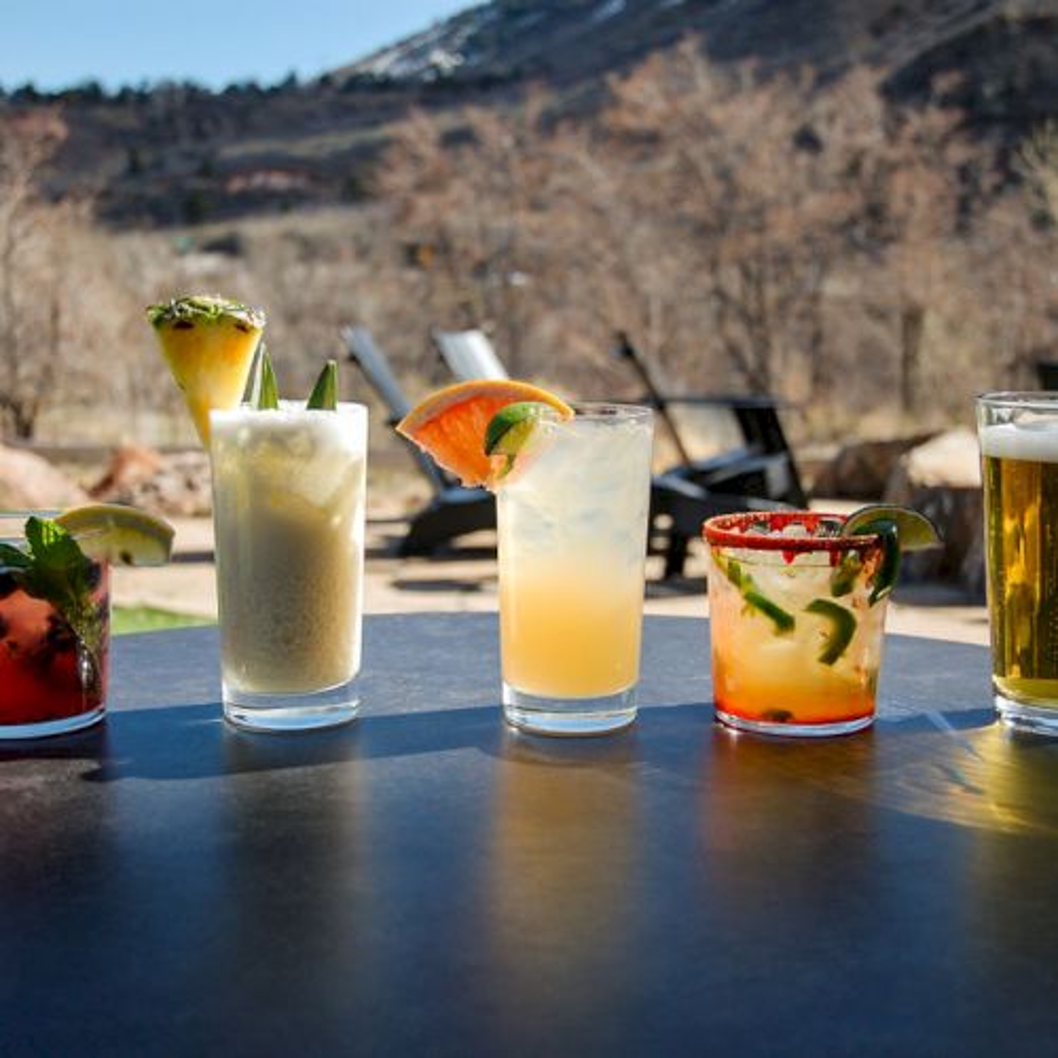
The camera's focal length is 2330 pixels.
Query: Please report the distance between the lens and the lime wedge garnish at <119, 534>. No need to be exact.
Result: 43 inches
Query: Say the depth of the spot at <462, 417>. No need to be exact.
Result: 43 inches
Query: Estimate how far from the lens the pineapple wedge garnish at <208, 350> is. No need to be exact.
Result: 42 inches
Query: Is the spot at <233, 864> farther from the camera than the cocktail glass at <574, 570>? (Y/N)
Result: N
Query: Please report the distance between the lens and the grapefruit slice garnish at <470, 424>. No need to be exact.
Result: 43 inches
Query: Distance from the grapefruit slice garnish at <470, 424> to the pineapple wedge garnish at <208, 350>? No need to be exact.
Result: 5 inches
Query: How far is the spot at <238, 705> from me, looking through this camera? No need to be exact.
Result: 43 inches
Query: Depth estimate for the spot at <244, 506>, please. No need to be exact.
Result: 42 inches
